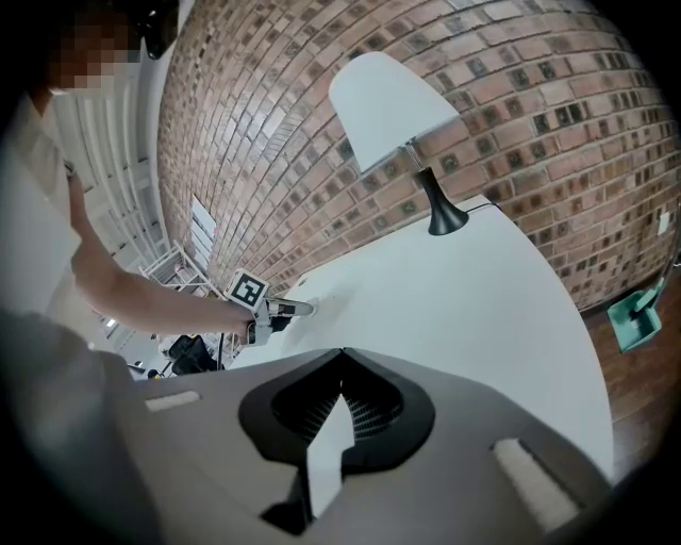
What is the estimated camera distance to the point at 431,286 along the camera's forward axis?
0.23 m

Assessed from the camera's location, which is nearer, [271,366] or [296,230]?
[271,366]

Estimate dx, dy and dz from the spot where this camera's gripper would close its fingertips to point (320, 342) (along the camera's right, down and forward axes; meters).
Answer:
(-0.035, 0.083, 0.189)

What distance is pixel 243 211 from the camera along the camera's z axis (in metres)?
0.72

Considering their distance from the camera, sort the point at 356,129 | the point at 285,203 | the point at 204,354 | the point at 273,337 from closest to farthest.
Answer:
the point at 356,129
the point at 273,337
the point at 285,203
the point at 204,354

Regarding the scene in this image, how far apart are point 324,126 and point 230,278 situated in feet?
5.12

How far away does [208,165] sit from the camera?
0.61 m

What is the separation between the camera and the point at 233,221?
81.7 cm

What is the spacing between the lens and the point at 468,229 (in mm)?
264

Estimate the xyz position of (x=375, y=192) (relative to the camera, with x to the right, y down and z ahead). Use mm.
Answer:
(97, -238, 447)

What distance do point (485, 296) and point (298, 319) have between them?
42.6cm

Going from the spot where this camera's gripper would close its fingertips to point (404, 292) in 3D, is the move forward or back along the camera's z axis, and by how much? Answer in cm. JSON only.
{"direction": "forward", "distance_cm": 15.2}

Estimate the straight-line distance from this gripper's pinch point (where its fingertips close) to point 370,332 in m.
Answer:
0.14

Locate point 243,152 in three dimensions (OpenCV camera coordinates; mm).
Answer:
(-406, -486, 507)

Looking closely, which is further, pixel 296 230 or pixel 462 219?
pixel 296 230

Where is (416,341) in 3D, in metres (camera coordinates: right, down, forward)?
(0.090, 0.084, 0.176)

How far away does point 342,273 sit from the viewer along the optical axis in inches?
20.05

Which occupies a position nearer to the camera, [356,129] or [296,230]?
[356,129]

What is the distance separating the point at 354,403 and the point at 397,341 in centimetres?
12.5

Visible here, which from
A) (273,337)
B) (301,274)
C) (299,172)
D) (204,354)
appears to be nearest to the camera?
(273,337)

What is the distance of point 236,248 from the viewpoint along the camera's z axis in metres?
0.99

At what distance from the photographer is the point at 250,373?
0.07 metres

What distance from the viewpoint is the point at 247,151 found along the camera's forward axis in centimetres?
49.9

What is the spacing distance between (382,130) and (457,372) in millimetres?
325

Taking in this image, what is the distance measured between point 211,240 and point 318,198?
3.759ft

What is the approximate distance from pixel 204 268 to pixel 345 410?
2321 mm

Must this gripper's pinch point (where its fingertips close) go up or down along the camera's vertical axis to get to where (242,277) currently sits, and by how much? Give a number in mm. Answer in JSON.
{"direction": "up", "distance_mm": 42}
